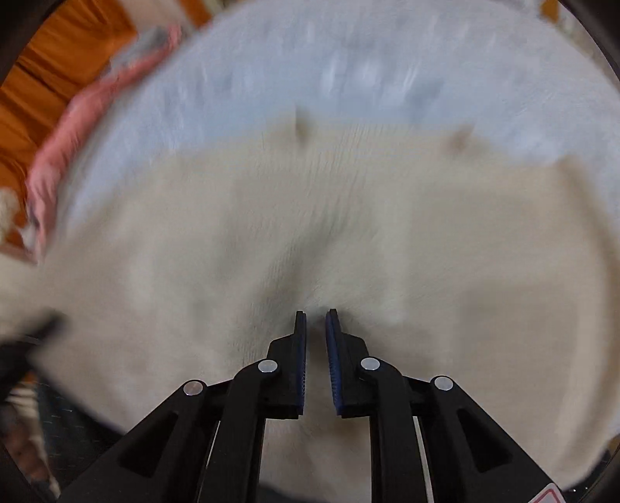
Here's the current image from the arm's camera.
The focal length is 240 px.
<question>What's the camera depth reading for the sweater near <329, 232>? Use cm.</question>
<answer>16 centimetres</answer>
<question>how far away is the point at <376, 387> from the camera in this shot
Use cm.</question>
<answer>7 centimetres</answer>
<question>From this vantage point, how far off is the point at <401, 163>? Use cm.</question>
<answer>17 centimetres</answer>
<question>what depth is the point at <157, 298> at
Use cm.</question>
<answer>19 centimetres</answer>
<question>Quick one: depth of the point at <497, 299>? Use cm.</question>
<answer>12 centimetres</answer>
<question>How far does the point at <215, 243> lie from the point of view of this shot? Use cm.</question>
<answer>19 centimetres</answer>
<question>Which of the two, the point at <161, 277> or the point at <390, 281>, is further from the camera?</question>
<answer>the point at <161, 277></answer>
